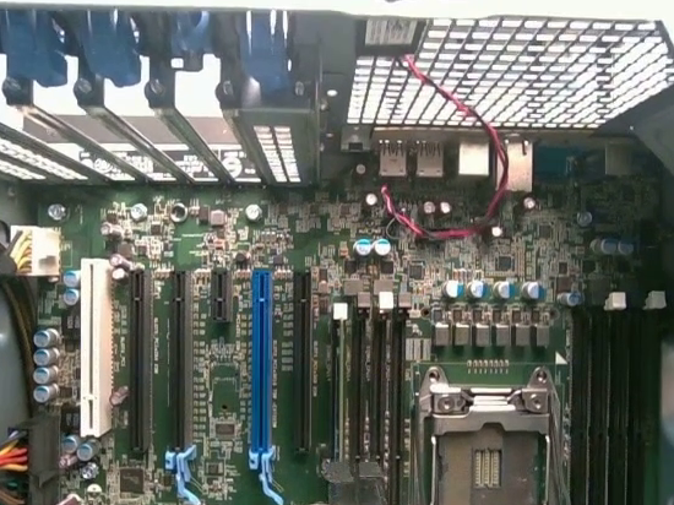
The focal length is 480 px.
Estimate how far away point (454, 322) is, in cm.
24.9
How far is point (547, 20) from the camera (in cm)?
10.0
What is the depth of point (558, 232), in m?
0.251
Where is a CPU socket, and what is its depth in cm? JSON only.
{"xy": [487, 451], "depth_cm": 24.7}
